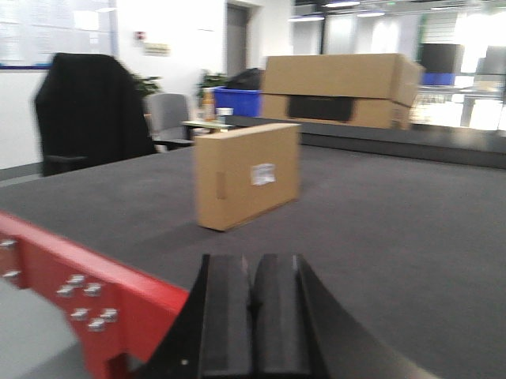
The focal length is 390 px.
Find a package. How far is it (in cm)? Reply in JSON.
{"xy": [247, 167], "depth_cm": 61.8}
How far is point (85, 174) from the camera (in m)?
0.890
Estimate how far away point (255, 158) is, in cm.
62.9
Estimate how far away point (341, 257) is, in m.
0.525
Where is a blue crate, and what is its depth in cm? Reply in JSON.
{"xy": [224, 95], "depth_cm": 208.6}
